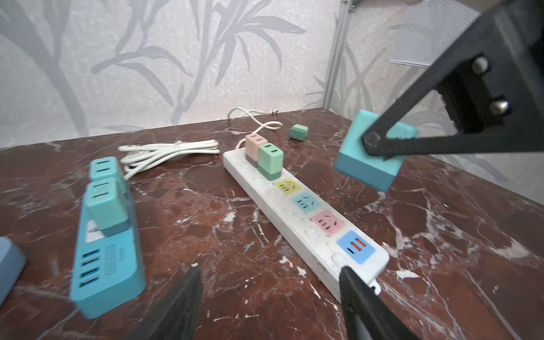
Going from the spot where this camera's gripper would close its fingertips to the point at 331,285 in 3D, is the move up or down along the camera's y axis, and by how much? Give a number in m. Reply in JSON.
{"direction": "down", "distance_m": 0.067}

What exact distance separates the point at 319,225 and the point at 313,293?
0.236ft

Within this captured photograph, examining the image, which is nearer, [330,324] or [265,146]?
[330,324]

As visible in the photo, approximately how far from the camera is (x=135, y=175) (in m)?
0.349

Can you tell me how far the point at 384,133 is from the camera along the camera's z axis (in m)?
0.127

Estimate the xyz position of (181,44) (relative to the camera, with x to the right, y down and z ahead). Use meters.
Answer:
(-0.233, -0.303, 0.495)

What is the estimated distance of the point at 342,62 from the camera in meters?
0.750

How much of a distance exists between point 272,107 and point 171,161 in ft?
1.462

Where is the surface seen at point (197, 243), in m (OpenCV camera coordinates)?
(-0.097, 0.091, 0.249)

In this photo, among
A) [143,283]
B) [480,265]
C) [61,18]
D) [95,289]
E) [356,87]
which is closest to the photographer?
[95,289]

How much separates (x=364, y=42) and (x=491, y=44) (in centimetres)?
71.3

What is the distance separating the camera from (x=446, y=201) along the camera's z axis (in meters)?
0.368

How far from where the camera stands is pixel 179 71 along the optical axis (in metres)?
0.520

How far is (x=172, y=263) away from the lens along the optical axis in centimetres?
22.5

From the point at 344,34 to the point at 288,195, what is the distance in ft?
2.290

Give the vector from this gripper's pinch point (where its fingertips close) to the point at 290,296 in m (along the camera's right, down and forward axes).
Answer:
(0.022, 0.079, 0.114)

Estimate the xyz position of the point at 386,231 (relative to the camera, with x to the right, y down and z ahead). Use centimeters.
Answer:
(17.7, 8.9, 29.4)

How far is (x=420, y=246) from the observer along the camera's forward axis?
0.276 m

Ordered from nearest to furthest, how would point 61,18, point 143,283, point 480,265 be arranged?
point 143,283
point 480,265
point 61,18

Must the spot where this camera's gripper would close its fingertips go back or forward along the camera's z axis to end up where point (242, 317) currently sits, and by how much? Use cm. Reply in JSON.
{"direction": "forward", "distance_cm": 9.5}

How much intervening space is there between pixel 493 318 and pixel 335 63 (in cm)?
77.3

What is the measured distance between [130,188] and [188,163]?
0.108 m

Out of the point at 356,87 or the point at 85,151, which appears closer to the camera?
the point at 85,151

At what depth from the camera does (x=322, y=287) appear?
218mm

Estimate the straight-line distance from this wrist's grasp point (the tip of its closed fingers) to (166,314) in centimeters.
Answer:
4.6

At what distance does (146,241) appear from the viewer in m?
0.245

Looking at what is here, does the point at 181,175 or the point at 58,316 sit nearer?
the point at 58,316
